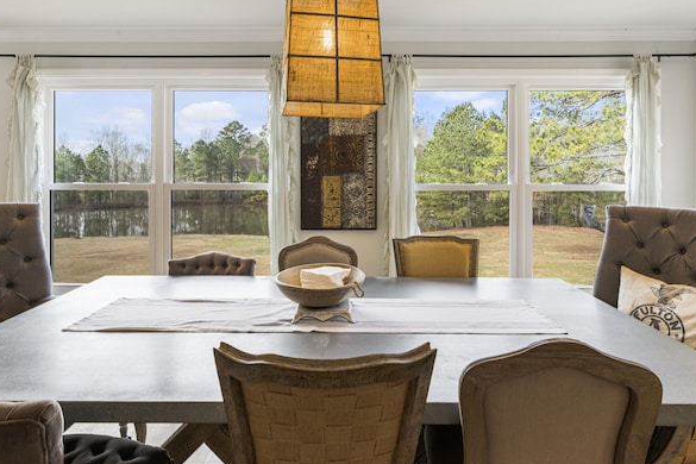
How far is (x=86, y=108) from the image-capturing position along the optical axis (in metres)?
4.04

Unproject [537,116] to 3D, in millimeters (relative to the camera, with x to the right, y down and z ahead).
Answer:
(1486, -911, 3983)

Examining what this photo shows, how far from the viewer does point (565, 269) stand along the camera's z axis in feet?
13.3

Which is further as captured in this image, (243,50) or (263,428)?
(243,50)

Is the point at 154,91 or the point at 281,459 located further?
the point at 154,91

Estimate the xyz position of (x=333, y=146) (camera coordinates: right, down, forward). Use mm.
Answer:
(-108, -640, 3814)

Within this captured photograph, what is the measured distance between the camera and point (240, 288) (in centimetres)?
233

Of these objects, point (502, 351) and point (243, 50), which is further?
point (243, 50)

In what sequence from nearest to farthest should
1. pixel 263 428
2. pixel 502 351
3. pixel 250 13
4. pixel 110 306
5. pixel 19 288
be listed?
pixel 263 428 → pixel 502 351 → pixel 110 306 → pixel 19 288 → pixel 250 13

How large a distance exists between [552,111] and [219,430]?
3548mm

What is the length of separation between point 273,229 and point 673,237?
2.52 m

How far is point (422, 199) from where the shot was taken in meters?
4.01

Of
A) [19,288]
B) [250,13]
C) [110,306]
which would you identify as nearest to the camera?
[110,306]

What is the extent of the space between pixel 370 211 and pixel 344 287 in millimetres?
2106

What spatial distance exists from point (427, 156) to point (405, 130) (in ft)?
1.10

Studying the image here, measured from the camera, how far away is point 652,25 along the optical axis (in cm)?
373

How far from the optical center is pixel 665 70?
383 cm

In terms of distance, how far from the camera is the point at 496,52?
151 inches

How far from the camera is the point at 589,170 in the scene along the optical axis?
398cm

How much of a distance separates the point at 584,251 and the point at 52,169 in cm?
427

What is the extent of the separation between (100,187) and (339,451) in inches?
146

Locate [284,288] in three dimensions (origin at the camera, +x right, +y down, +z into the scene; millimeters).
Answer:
(-221, 199, 1782)

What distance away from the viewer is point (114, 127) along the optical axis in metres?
4.04
